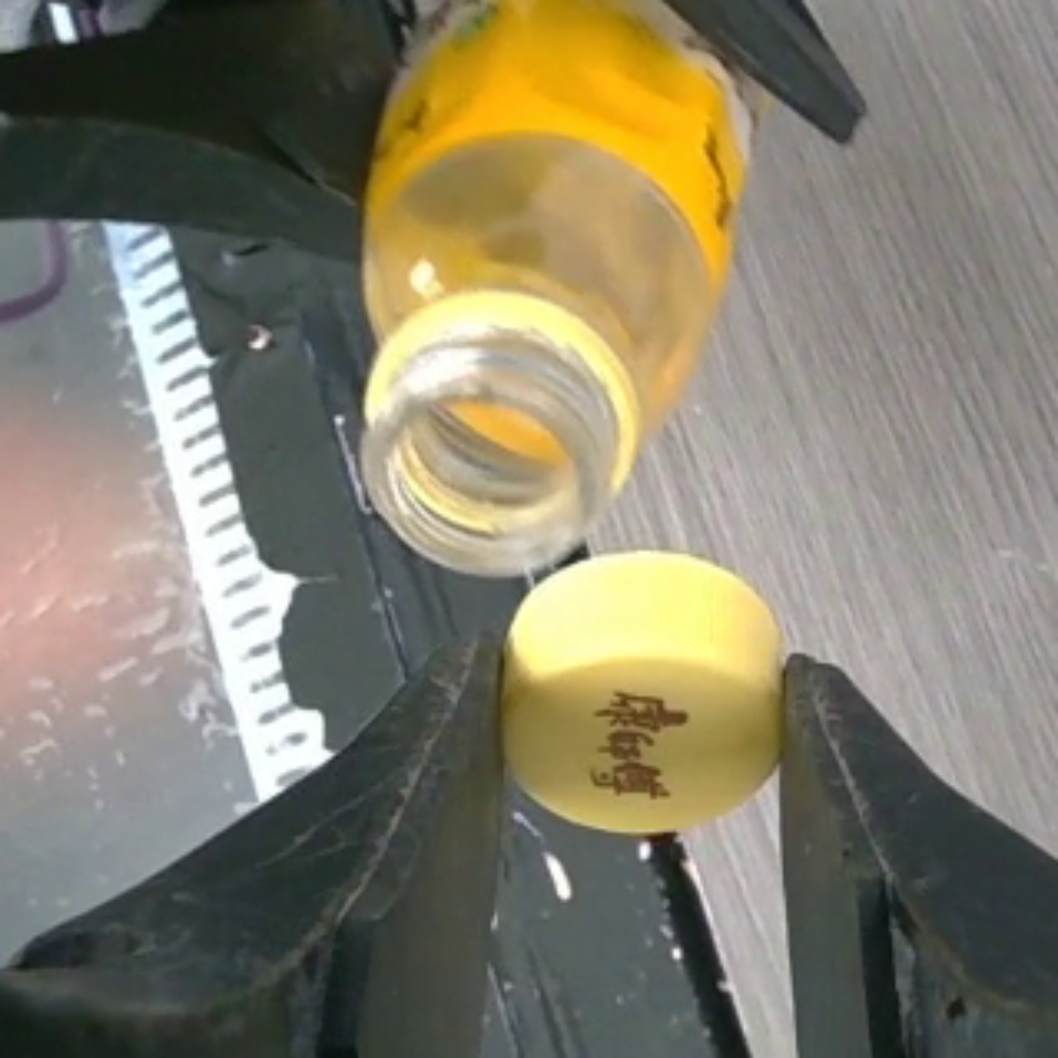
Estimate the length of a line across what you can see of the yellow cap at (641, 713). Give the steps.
True span ≈ 2.9 cm
Edge pixels: (641, 555), (641, 834)
Span in the image = 834 − 555 = 279 px
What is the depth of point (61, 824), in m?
0.502
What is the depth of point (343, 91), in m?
0.228
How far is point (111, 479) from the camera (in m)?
0.506
